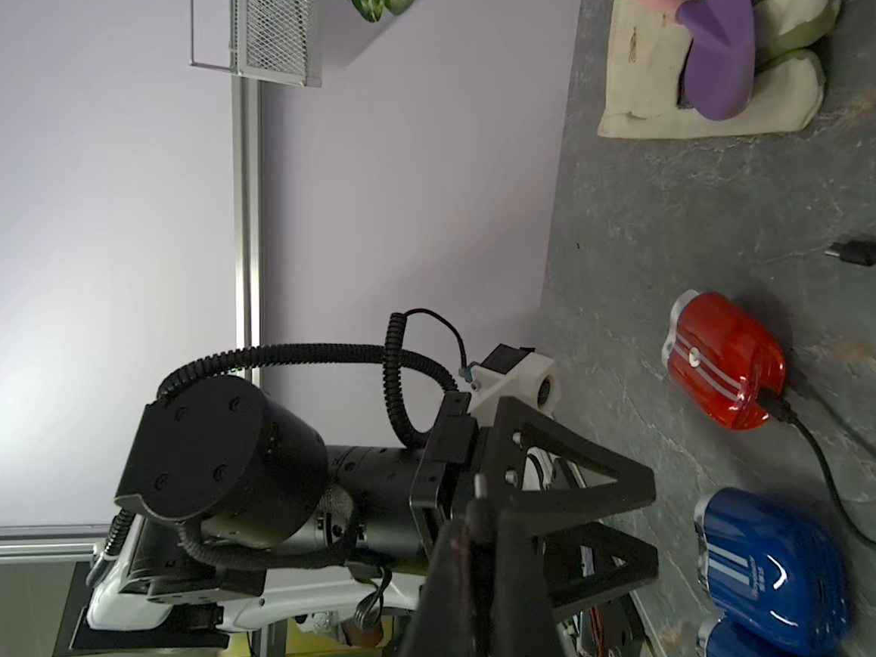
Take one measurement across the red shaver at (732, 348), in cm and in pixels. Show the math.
True size ≈ 5.0 cm
Edge pixels: (688, 393), (758, 323)
Size in pixels = √((758 − 688)² + (393 − 323)²) = 99 px
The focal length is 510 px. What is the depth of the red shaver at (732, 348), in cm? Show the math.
Depth = focal length × true size / size in pixels = 510 × 5.0 / 99 = 25.8 cm
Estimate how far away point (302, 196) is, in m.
0.647
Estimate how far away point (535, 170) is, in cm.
66.2
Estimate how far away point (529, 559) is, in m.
0.081
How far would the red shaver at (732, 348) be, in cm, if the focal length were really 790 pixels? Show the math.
Depth = focal length × true size / size in pixels = 790 × 5.0 / 99 = 39.9 cm
